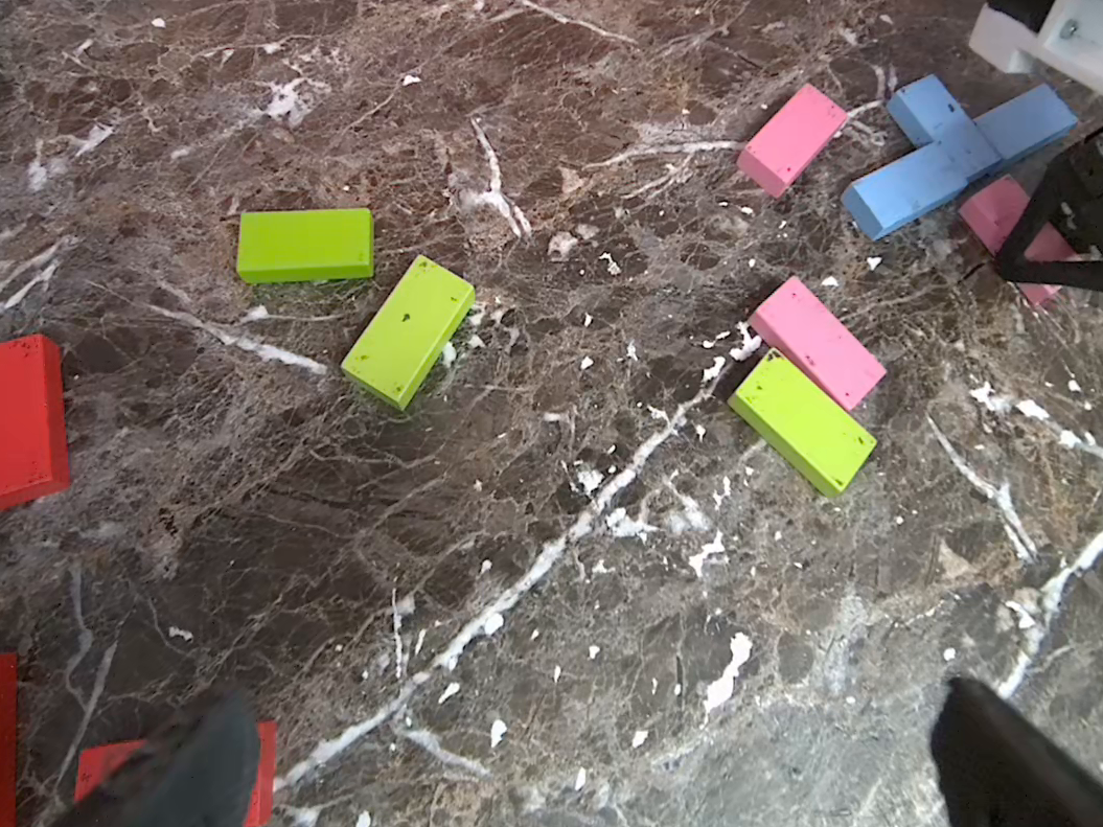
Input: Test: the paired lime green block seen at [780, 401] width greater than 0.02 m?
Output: yep
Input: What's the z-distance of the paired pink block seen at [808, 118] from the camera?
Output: about 0.380 m
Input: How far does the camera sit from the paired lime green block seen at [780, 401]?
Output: about 0.316 m
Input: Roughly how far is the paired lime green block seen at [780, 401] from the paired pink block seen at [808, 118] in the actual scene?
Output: about 0.155 m
